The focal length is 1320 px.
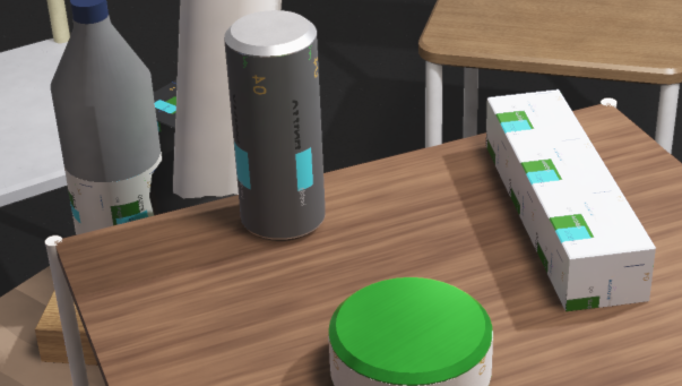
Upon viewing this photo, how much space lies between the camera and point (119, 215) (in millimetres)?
1171

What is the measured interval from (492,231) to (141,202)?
0.457m

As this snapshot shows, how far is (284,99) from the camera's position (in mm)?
746

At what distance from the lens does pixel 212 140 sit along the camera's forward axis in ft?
3.107

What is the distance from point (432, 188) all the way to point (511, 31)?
139.5 cm

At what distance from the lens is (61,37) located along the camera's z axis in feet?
7.273

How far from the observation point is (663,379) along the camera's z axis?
69.3cm

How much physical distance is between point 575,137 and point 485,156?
0.075 m

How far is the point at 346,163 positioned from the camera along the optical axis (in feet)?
8.958

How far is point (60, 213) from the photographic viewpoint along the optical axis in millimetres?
2614

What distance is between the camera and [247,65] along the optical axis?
0.737m

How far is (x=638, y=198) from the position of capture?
2.726ft

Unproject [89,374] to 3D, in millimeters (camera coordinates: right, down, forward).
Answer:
(-225, 162, 1175)

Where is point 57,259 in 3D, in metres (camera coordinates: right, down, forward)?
(-0.177, 0.042, 0.816)

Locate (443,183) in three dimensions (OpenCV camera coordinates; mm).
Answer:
(66, -6, 852)
